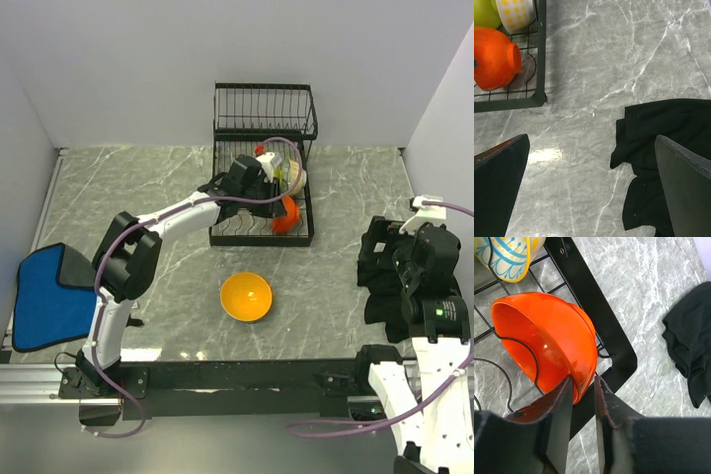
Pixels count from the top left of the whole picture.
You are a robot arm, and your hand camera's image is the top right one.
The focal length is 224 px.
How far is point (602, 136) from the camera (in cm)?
40.3
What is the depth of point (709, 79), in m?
0.420
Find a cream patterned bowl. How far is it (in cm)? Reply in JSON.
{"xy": [514, 0], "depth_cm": 38.5}
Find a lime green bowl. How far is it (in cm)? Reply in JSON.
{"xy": [475, 0], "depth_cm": 39.2}
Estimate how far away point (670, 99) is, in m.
0.402
